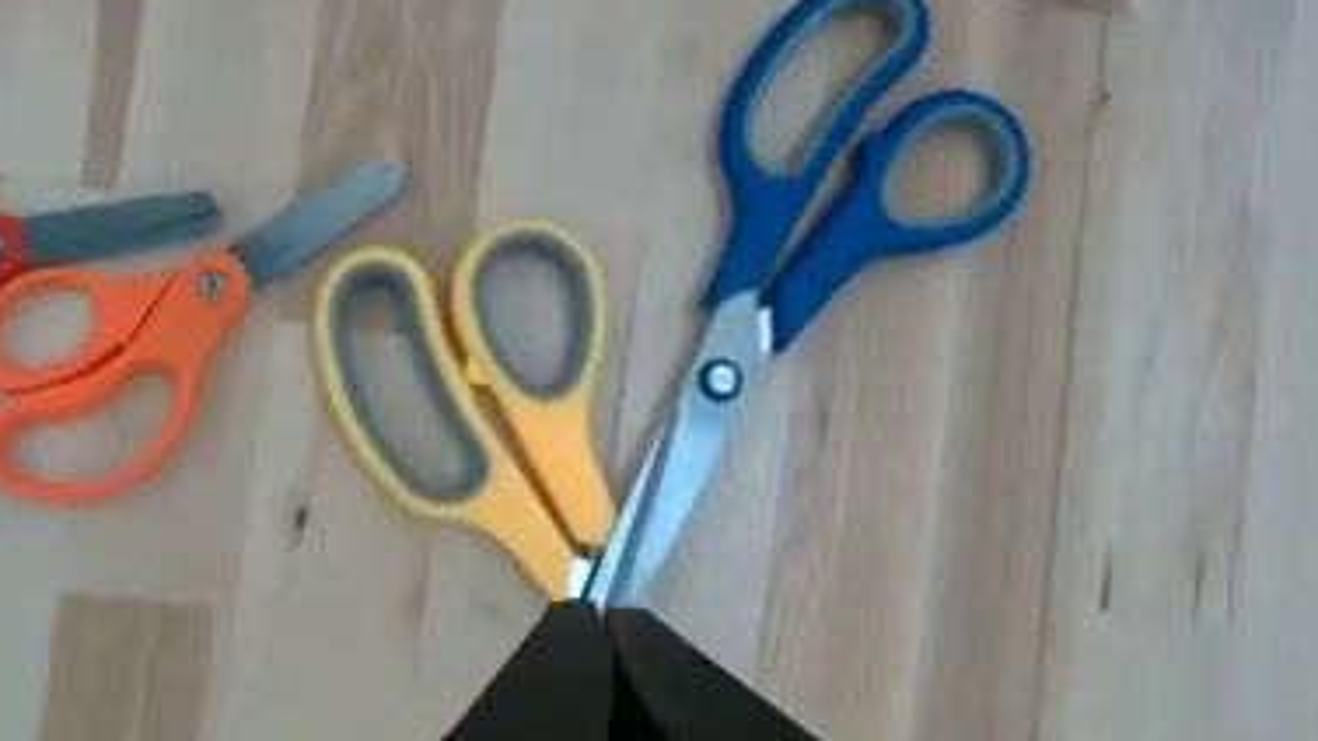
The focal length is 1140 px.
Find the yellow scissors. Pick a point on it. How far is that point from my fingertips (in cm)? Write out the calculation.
Where the fingertips would meet: at (605, 653), depth ≈ 10.9 cm
Yellow scissors: at (533, 494), depth ≈ 28.4 cm
Ahead = object depth - fingertip depth = 28.4 - 10.9 = 17.5 cm
Right of the fingertips ≈ -0.1 cm
Down from the fingertips ≈ -1.0 cm
Straight-line distance = √(ahead² + right² + down²) = √(17.5² + (-0.1)² + (-1.0)²) = 17.5 cm
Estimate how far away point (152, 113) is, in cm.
28.5
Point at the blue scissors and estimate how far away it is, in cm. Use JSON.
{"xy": [770, 284], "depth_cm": 29.7}
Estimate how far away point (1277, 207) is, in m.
0.315
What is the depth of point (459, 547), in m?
0.289
